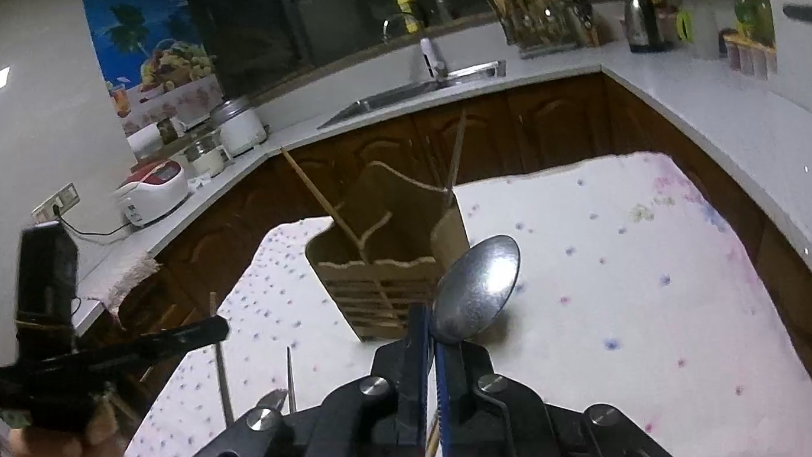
**Question:** Looking at this photo, is the cloth located at column 639, row 305 or the spoon located at column 475, row 289 farther from where the picture was taken?
**Answer:** The cloth

**Question:** Please estimate the real-world length of the spoon located at column 475, row 289, taking its longest visible dimension. Use metres.
**Answer:** 0.04 m

